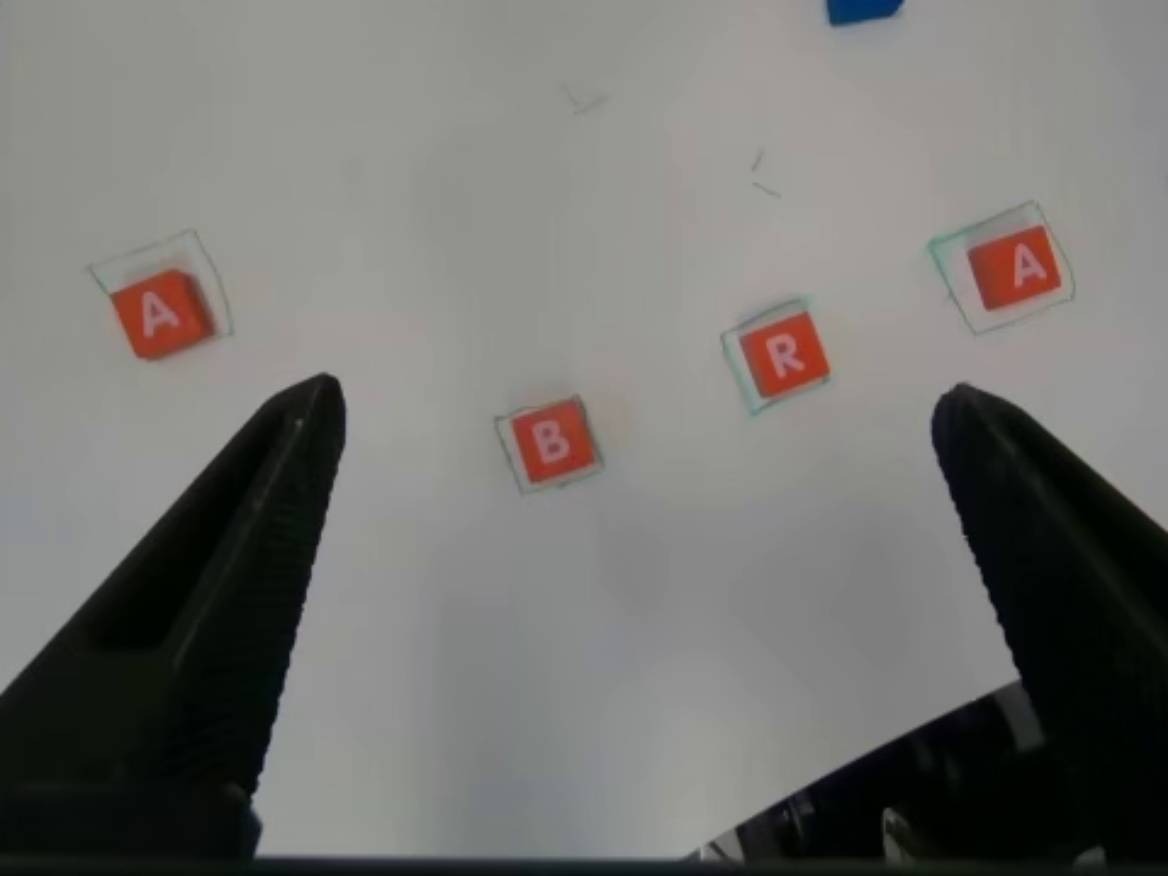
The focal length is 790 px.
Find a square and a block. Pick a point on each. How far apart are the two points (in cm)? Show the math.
Square: at (1028, 276), depth: about 34.9 cm
Block: at (161, 307), depth: about 33.0 cm
Gap in the image plane: about 37.7 cm
Depth gap = 34.9 - 33.0 = 1.9 cm
Straight-line distance = sqrt(gap in the image plane^2 + depth gap^2) = sqrt(37.7^2 + 1.9^2) = 37.7 cm
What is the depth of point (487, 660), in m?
0.35
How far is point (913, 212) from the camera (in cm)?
36.1
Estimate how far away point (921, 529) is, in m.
0.36
